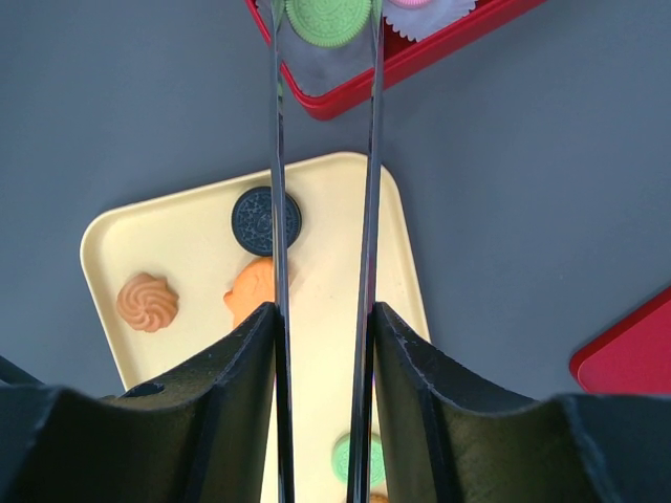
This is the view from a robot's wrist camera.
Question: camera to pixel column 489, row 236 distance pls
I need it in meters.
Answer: 0.277 meters

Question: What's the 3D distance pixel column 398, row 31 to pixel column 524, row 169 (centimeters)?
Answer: 11.8 centimeters

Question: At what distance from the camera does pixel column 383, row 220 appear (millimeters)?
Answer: 274 millimeters

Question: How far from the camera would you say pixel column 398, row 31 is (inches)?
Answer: 9.1 inches

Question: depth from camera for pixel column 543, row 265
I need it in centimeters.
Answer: 28.0 centimeters

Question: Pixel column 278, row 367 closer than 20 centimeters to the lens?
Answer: yes

